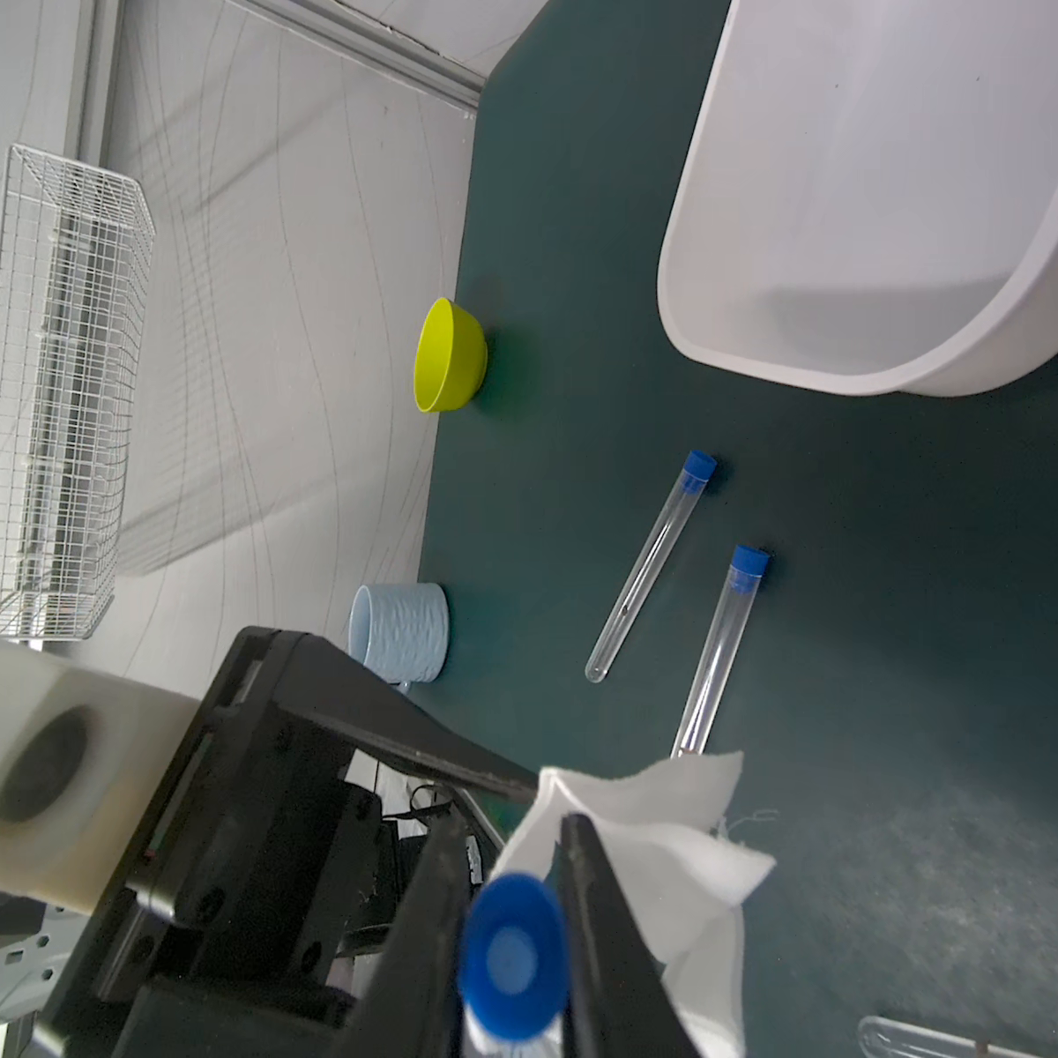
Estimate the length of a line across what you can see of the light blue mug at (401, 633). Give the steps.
True size ≈ 11.0 cm
Endpoints: (347, 633), (448, 633)
Size in pixels = 448 − 347 = 101 px
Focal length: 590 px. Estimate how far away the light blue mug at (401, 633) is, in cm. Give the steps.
Distance from the camera = focal length × true size / size in pixels = 590 × 11.0 / 101 = 64.3 cm
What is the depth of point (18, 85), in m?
0.553
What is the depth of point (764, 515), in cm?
29.6
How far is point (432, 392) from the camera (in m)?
0.644
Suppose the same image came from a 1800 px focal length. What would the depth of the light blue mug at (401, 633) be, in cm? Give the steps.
Distance from the camera = focal length × true size / size in pixels = 1800 × 11.0 / 101 = 196.0 cm
